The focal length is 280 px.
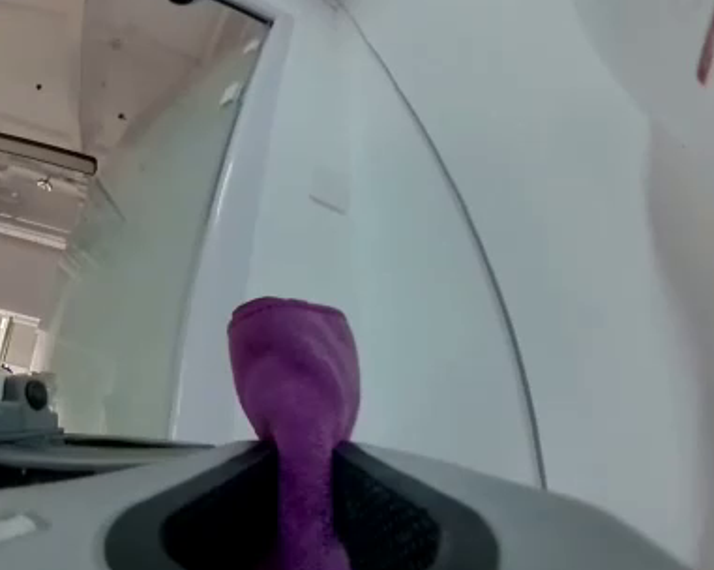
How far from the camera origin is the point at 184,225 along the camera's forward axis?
43.5cm

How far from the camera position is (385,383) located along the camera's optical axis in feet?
1.43

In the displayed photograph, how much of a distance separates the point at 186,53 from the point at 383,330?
9.319 feet

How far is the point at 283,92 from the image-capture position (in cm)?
62.7

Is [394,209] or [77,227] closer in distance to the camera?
[394,209]

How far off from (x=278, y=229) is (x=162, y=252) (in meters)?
0.22

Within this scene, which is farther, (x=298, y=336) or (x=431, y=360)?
(x=431, y=360)

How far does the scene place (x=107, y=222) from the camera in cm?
64.0

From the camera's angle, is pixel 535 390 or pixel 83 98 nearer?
pixel 535 390

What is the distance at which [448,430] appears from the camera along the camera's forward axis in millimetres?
344

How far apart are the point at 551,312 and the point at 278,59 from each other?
890 millimetres

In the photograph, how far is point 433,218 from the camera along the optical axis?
1.479ft

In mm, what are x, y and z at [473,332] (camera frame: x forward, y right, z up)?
(360, 151, -60)

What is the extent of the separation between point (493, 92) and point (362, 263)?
0.38m

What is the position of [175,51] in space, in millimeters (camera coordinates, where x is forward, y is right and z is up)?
(1721, -1454, 2044)

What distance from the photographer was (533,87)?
353mm

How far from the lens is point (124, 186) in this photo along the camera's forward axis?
69.5 centimetres

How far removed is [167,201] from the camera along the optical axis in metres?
0.51

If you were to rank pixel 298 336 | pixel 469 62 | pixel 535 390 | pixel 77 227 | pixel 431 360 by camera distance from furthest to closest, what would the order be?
pixel 77 227 → pixel 469 62 → pixel 431 360 → pixel 535 390 → pixel 298 336

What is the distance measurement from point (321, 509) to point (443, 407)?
1.005ft

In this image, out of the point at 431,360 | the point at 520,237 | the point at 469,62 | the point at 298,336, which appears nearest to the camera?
the point at 298,336

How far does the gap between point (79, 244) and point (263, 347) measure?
110.1cm

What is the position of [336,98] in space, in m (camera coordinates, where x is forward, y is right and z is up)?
(0.782, -0.046, 0.569)
